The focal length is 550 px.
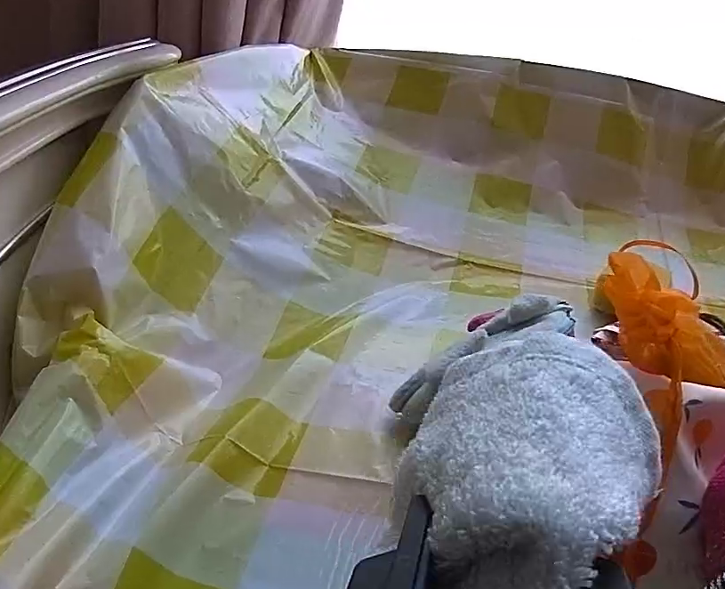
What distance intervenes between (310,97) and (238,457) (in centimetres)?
39.4

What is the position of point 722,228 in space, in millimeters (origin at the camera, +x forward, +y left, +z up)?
(493, -378, 84)

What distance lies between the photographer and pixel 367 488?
26.1cm

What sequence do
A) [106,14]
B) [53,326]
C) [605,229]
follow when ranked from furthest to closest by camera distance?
1. [605,229]
2. [106,14]
3. [53,326]

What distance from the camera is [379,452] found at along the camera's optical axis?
28.3cm

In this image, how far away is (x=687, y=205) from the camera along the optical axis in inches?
20.10

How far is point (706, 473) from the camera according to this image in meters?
0.190

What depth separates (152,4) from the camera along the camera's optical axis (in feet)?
1.384

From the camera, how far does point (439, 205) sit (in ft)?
1.664

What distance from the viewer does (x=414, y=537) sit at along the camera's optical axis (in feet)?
0.310

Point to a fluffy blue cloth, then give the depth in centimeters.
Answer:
(531, 469), 9.4 centimeters

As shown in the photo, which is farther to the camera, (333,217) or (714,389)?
(333,217)

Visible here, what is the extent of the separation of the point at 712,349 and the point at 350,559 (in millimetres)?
195

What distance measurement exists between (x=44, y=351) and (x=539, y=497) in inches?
11.32

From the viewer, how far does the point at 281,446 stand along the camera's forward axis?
0.288 meters

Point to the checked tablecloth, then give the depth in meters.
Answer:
[211, 309], 0.362 meters

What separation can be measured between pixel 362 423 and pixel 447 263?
7.80 inches

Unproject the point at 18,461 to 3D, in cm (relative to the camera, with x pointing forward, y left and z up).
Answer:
(20.6, 16.1, -6.6)

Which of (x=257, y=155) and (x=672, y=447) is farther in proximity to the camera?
(x=257, y=155)
